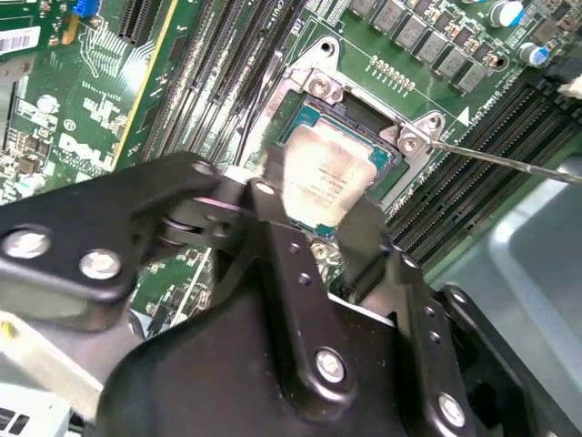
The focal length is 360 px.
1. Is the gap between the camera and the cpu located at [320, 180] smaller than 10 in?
Yes.
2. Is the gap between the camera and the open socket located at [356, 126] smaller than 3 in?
No.
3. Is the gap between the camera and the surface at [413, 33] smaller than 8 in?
Yes.
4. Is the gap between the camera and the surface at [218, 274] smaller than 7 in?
Yes.
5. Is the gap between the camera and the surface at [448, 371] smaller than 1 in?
No.
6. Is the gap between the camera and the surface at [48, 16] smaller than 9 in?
Yes.
